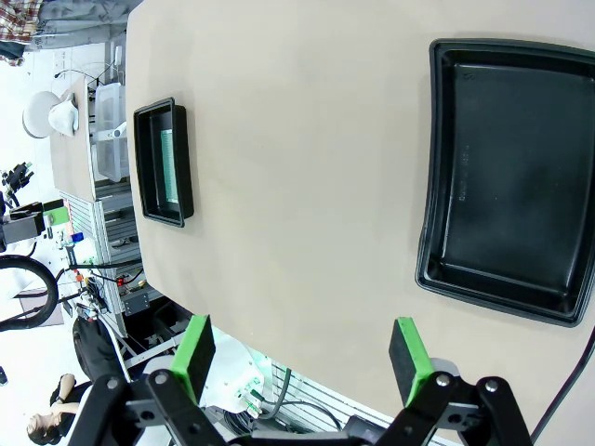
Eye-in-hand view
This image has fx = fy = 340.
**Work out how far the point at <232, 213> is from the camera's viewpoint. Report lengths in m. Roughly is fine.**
I'd estimate 0.43 m.

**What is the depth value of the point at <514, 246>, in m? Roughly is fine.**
Estimated at 0.22 m.

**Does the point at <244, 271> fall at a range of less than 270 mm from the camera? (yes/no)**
No.

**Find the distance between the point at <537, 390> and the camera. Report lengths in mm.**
Close to 222 mm.

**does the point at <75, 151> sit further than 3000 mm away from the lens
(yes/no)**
No.

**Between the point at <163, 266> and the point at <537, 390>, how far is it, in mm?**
Around 623 mm, point to point.

